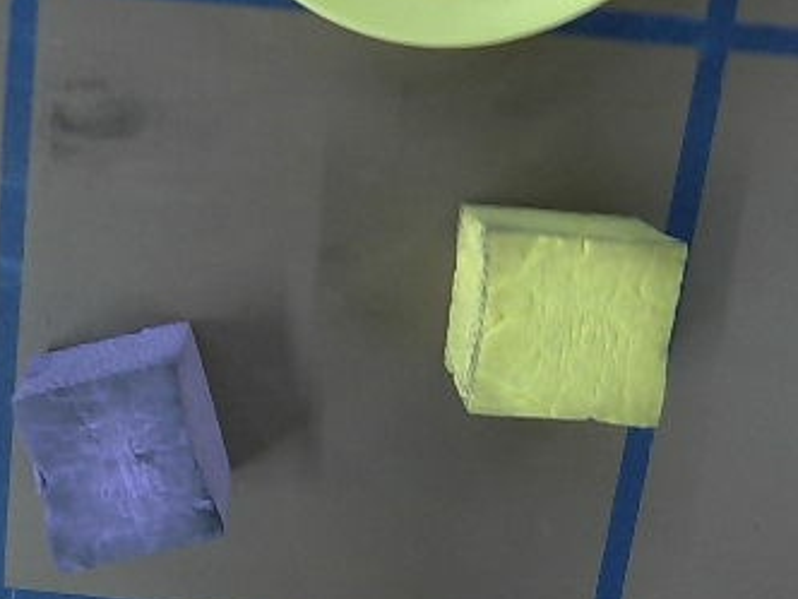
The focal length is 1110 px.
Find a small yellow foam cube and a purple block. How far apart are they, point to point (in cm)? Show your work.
Small yellow foam cube: at (563, 299), depth: about 34.1 cm
Purple block: at (116, 414), depth: about 35.8 cm
Gap across the image: about 14.4 cm
Depth gap = 35.8 - 34.1 = 1.7 cm
Distance = sqrt(gap across the image^2 + depth gap^2) = sqrt(14.4^2 + 1.7^2) = 14.5 cm
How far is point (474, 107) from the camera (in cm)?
38.7
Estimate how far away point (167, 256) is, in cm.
40.5
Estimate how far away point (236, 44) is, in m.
0.386
